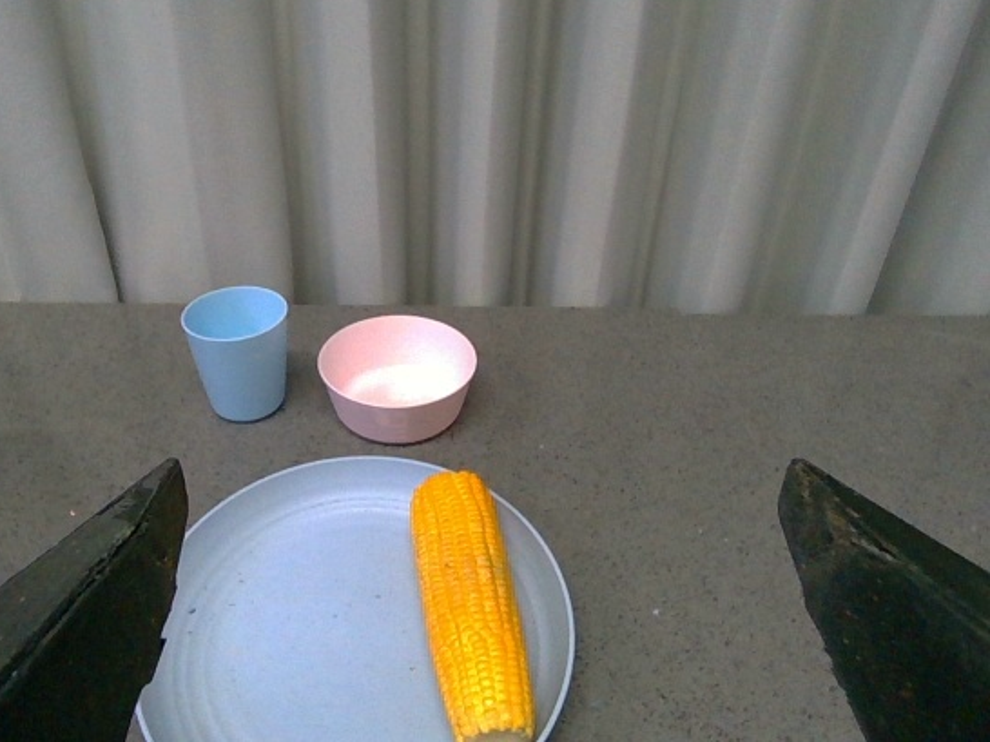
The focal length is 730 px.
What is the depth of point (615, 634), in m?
0.39
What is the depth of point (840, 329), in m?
0.65
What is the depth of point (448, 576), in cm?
36.2
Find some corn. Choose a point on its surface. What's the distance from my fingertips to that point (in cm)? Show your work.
Where the fingertips would meet: pixel (467, 478), depth: about 10.0 cm
Corn: pixel (459, 550), depth: about 37.2 cm
Forward = object depth - fingertip depth = 37.2 - 10.0 = 27.2 cm
Right of the fingertips: about 1.7 cm
Down from the fingertips: about 9.9 cm
Total distance = sqrt(forward^2 + right^2 + down^2) = sqrt(27.2^2 + 1.7^2 + 9.9^2) = 29.0 cm
